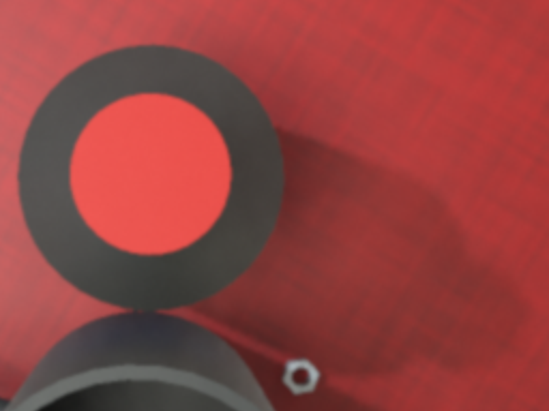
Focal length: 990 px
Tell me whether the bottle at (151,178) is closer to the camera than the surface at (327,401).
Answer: Yes
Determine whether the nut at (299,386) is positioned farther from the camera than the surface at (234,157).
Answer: Yes
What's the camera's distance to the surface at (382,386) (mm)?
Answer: 317 millimetres
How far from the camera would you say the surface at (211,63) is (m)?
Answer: 0.222 metres
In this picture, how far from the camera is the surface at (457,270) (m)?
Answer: 0.319 metres
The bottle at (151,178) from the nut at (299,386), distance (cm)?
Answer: 14.2 centimetres
